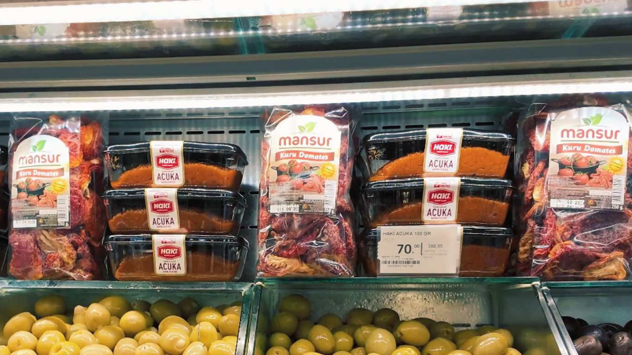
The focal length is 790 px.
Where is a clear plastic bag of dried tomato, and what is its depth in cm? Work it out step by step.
Position in the image: (578, 190)
Endpoints: (573, 277), (580, 96)
Span in pixels = √((580 - 573)² + (277 - 96)²) = 181 px
Physical span ≈ 18.0 cm
Depth = focal length × physical span / span in pixels = 790 × 18.0 / 181 = 78.6 cm
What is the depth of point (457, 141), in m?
0.793
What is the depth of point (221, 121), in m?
0.948
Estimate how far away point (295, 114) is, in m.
0.826
